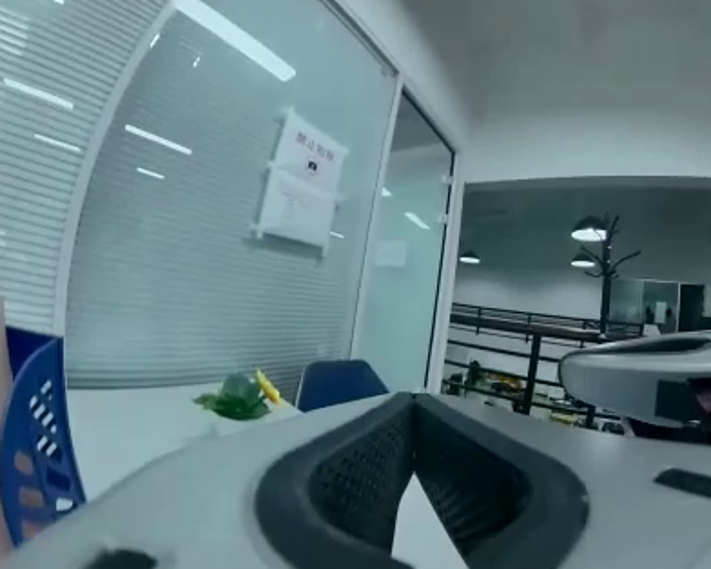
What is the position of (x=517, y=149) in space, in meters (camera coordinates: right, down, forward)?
(1.362, -1.168, 1.899)

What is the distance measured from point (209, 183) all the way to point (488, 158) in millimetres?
2228

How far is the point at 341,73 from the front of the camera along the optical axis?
1.060 m

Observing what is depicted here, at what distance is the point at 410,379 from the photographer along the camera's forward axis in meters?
1.998

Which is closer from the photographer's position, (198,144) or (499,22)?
(198,144)

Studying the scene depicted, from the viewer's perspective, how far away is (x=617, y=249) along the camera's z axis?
2.901 m

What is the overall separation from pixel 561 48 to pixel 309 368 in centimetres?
320.4

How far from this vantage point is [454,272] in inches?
83.31

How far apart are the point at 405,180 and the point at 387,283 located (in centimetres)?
70.8

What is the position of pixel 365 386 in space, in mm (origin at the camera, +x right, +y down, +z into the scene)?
(32, 407, 1064)

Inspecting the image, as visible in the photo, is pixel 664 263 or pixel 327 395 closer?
pixel 327 395

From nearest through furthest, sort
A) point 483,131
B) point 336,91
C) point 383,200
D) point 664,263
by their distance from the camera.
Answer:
point 336,91
point 383,200
point 483,131
point 664,263

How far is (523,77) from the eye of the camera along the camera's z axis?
1.832m

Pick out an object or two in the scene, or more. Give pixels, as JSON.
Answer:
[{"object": "file holder", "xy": [33, 433]}]

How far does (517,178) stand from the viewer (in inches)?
74.23

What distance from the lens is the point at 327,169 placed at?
1097 mm

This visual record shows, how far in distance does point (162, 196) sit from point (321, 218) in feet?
1.935

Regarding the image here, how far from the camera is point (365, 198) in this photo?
51.04 inches
